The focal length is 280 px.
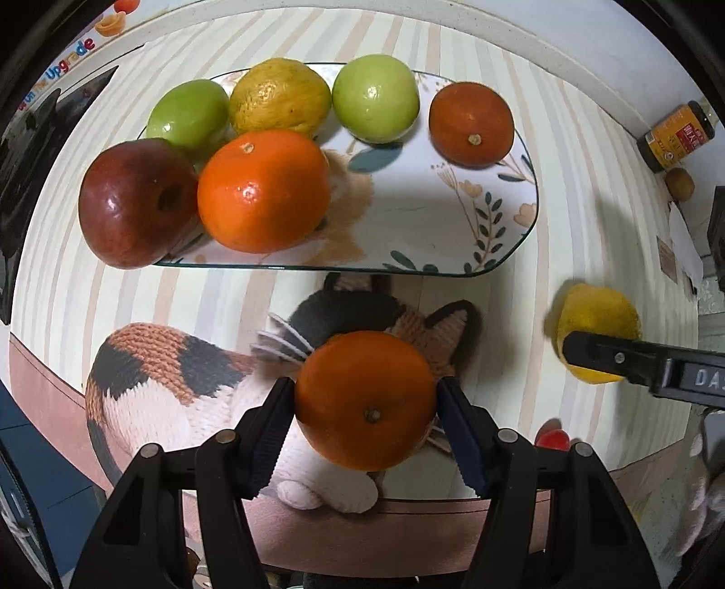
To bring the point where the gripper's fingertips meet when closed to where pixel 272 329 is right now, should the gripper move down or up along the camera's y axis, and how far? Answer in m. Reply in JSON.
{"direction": "up", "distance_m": 0.023}

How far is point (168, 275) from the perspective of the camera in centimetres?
14.3

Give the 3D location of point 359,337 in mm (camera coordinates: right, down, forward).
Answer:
(-2, 12, 113)

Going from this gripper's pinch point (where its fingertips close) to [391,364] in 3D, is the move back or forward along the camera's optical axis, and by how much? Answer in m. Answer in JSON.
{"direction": "back", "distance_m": 0.027}

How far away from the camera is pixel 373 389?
9.7 cm

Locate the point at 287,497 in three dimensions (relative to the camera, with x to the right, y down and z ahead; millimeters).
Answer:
(-46, 114, 134)

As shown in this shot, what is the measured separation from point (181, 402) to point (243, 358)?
0.053 meters

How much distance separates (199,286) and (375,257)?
0.344 ft

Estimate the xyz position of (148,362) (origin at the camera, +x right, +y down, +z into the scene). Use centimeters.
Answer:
(-13.7, 3.5, 13.6)

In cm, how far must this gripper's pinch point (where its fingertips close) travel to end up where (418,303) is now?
5.4

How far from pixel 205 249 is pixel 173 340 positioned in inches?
2.40

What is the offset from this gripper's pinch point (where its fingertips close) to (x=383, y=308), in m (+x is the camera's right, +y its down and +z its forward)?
(0.010, -0.035, 0.022)

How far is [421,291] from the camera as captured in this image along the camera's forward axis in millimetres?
155

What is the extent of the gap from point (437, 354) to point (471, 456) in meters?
0.082

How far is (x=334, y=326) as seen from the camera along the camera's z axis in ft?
0.488

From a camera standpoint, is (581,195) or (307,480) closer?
(307,480)

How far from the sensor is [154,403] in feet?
0.436

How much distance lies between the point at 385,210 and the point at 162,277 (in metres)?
0.145

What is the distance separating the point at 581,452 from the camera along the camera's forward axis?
0.187ft

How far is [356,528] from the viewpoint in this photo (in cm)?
13.5

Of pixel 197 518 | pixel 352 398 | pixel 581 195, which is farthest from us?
pixel 581 195

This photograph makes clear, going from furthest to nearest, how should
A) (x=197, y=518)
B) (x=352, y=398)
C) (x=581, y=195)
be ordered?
(x=581, y=195) > (x=197, y=518) > (x=352, y=398)

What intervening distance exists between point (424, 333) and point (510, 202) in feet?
0.323

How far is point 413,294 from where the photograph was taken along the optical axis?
0.507 feet

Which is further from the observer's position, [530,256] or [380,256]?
[530,256]

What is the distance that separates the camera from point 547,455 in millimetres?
65
